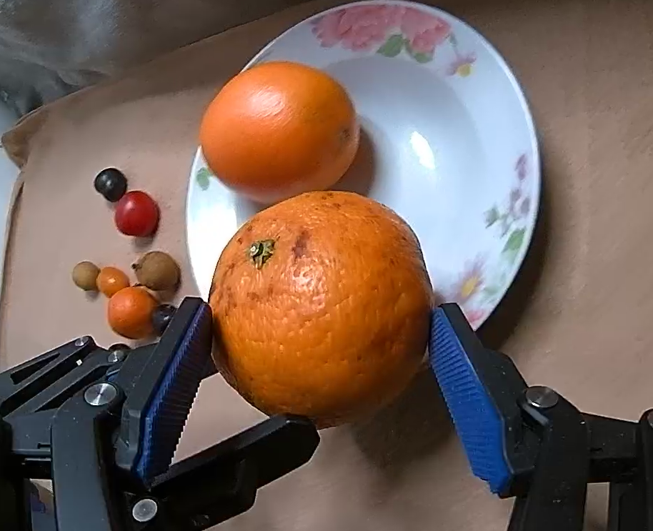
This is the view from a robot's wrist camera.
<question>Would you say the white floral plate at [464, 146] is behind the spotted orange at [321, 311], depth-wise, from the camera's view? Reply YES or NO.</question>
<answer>YES.</answer>
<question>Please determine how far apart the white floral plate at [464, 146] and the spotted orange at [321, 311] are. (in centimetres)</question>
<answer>10.6 cm</answer>
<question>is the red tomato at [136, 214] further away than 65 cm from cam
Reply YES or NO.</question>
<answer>NO.</answer>
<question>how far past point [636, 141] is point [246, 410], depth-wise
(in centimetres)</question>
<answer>Looks like 9.9 cm.</answer>
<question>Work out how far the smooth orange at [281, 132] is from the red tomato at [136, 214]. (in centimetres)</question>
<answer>Roughly 16.3 cm.</answer>
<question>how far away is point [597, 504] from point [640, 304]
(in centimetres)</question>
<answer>roughly 8.5 cm</answer>
